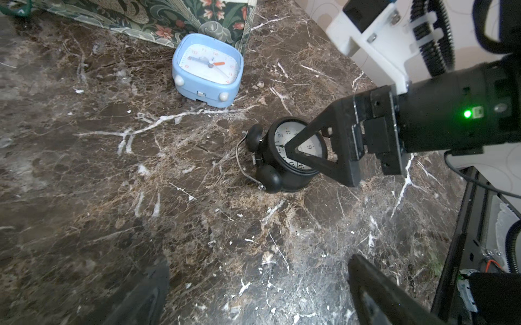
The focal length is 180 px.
How far must the fingertips go to be at the black alarm clock at column 281, row 174?
Answer: 12.2 cm
